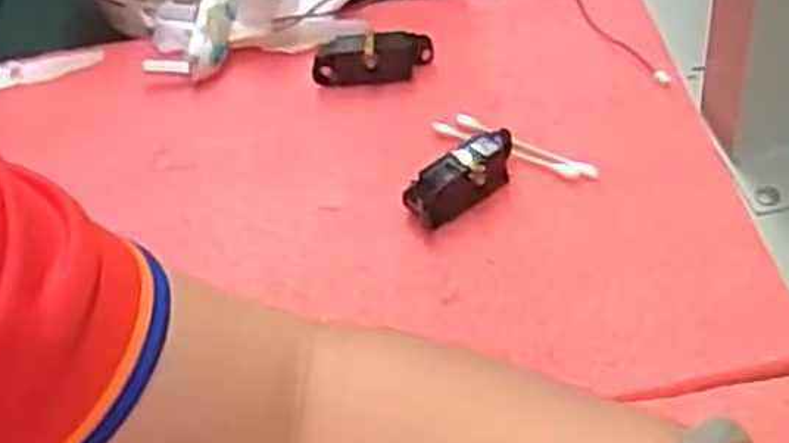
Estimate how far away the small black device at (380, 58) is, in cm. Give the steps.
Edges: (313, 62), (434, 54)
True span ≈ 5.8 cm
Apparent span = √((434 - 313)² + (62 - 54)²) = 121 px
Focal length ≈ 1020 px
Depth = focal length × true span / apparent span = 1020 × 5.8 / 121 = 48.9 cm
